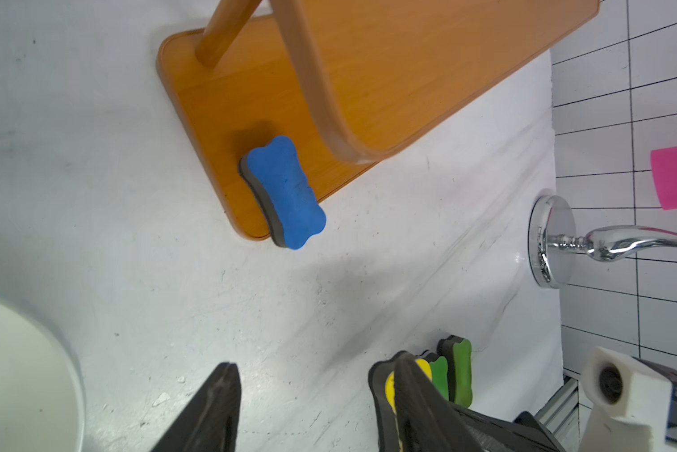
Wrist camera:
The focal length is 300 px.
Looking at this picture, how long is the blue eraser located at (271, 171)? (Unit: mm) 68 mm
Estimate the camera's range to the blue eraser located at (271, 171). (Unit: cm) 20.0 cm
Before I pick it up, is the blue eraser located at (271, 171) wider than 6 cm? no
